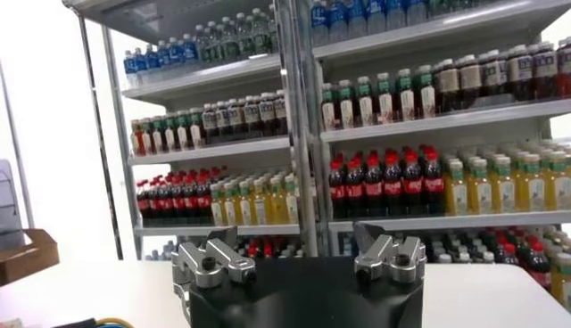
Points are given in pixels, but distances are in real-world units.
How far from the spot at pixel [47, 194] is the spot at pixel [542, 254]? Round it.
3.4 metres
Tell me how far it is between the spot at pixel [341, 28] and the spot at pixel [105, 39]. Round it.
1.8 metres
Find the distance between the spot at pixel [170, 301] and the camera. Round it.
0.6 metres
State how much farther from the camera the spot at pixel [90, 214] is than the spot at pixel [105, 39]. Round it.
0.3 metres
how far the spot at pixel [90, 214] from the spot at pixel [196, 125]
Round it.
1.7 metres
